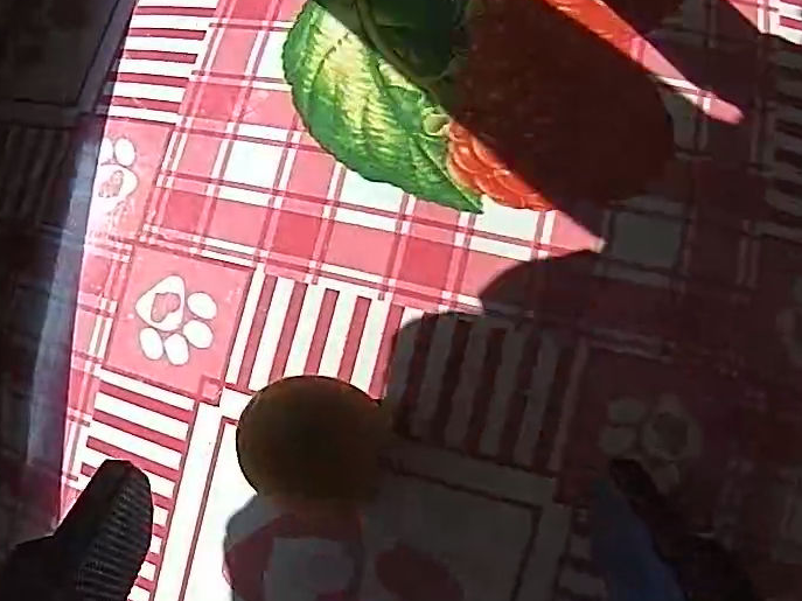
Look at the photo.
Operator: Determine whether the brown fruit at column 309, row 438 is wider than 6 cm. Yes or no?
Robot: no
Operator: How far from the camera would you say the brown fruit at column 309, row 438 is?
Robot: 116 mm or so.
